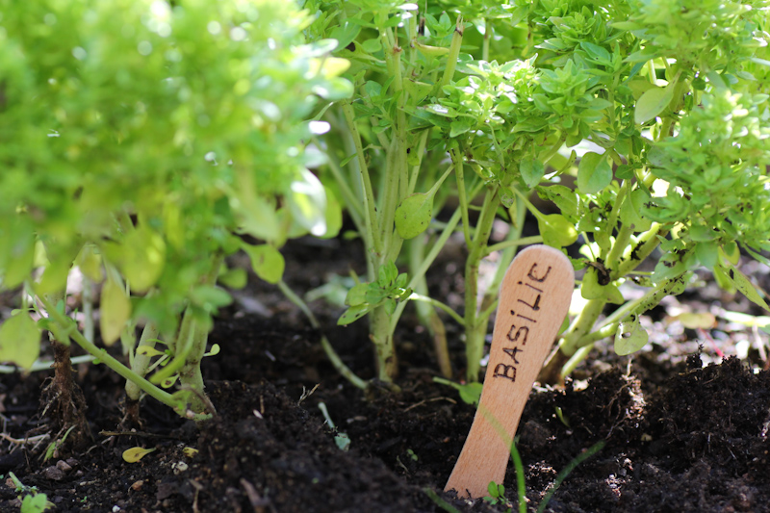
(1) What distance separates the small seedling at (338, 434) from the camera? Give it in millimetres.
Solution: 222 mm
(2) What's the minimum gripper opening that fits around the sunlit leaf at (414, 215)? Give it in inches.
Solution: 0.4 in
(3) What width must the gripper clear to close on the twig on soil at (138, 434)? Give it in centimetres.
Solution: 0.1 cm
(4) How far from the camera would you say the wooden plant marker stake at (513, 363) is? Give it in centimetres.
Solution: 20.0 cm
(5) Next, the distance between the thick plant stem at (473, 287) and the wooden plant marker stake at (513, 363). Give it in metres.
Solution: 0.035 m
